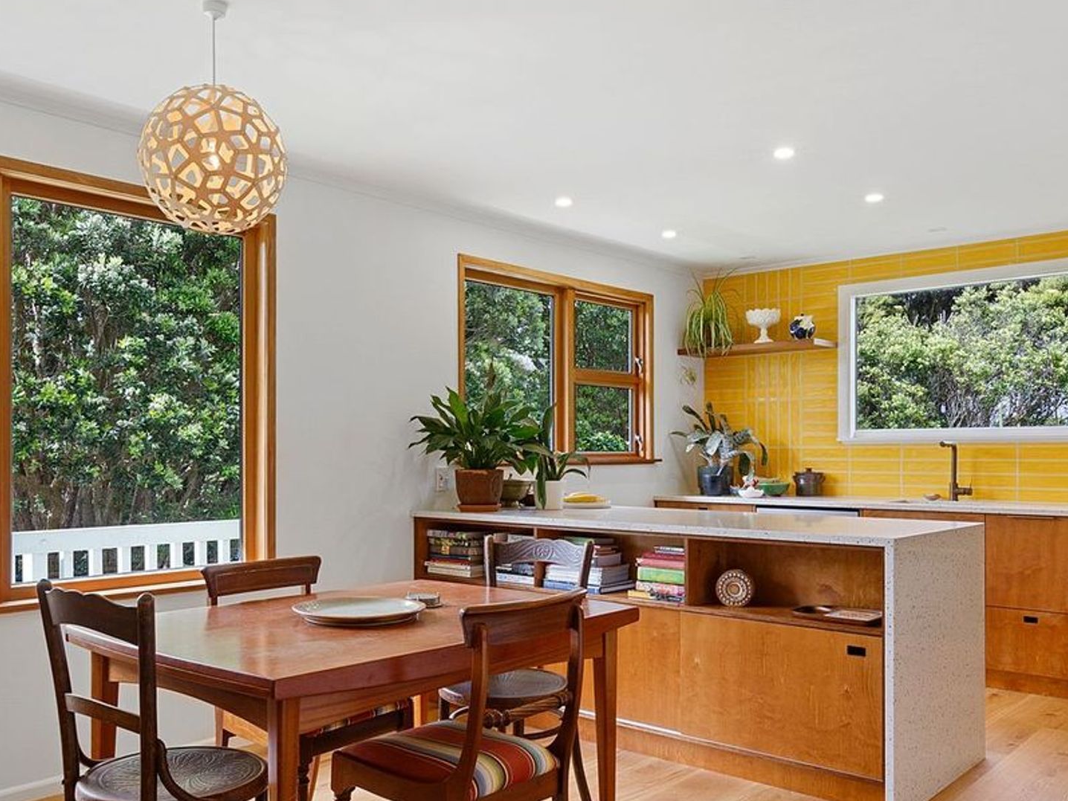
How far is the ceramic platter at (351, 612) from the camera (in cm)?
251.8
